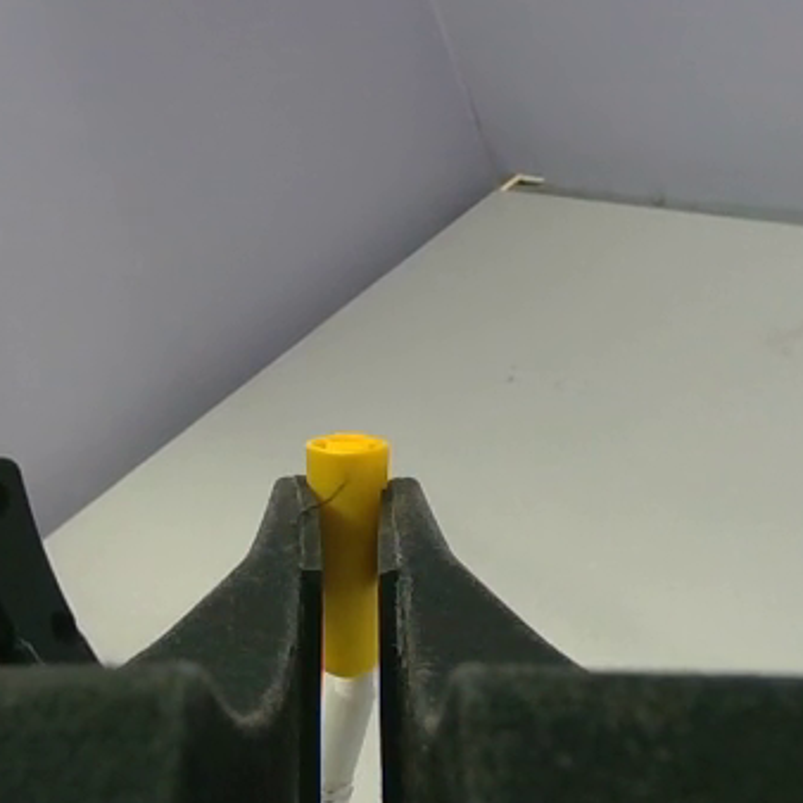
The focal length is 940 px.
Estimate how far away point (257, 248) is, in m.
0.807
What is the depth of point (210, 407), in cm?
82.0
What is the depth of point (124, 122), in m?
0.714
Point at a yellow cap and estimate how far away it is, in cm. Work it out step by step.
Pixel: (348, 464)
Opposite edges: (348, 433), (348, 675)
Size in pixels = 675 - 433 = 242 px
Physical size: about 3.5 cm
Depth = focal length * physical size / size in pixels = 940 * 3.5 / 242 = 13.6 cm
